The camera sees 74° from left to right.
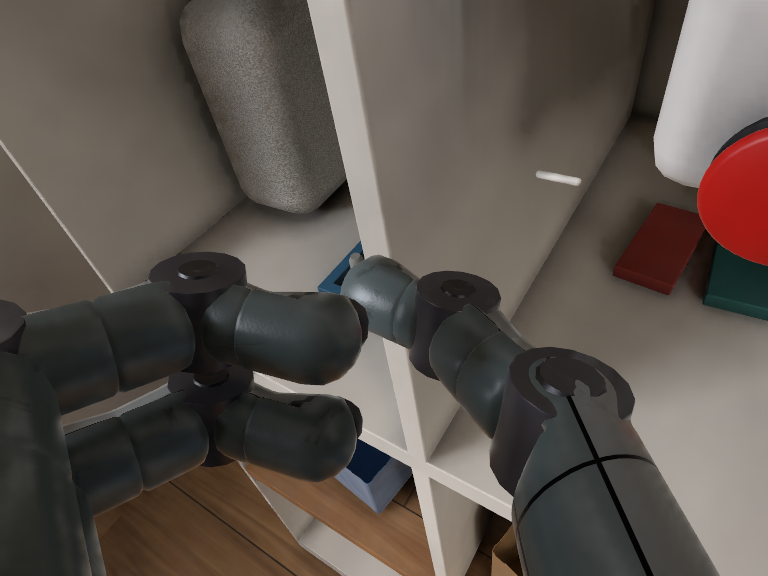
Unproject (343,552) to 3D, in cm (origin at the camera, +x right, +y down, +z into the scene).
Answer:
(-9.9, 64.5, 125.1)

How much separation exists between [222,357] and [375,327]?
4.1cm

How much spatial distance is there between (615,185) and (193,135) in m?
0.560

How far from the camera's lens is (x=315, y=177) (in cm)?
67.3

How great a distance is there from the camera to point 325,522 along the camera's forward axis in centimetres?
90.9

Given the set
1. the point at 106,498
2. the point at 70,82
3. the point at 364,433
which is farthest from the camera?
the point at 70,82

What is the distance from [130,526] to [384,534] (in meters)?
0.937

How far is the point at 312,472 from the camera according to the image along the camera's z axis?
0.091 metres

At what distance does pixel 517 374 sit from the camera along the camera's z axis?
0.084m

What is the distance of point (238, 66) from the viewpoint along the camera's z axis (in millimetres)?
559

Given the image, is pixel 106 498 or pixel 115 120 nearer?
pixel 106 498

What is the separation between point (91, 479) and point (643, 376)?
493mm

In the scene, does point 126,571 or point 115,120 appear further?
point 126,571

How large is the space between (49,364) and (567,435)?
7.3 cm

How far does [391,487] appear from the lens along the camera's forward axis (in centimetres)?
88.6

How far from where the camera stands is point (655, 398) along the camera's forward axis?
18.15 inches

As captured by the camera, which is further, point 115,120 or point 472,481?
point 115,120

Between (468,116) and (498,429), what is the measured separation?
0.251 meters

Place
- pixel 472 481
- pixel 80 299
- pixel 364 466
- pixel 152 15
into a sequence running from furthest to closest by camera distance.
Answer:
pixel 80 299 > pixel 364 466 > pixel 152 15 > pixel 472 481

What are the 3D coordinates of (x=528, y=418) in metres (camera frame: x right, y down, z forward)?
(0.022, 0.020, 0.079)

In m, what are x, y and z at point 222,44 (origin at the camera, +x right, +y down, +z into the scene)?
(-0.173, -0.261, 0.549)

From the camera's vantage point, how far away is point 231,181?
0.750 metres

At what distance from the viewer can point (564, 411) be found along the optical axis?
0.250 feet
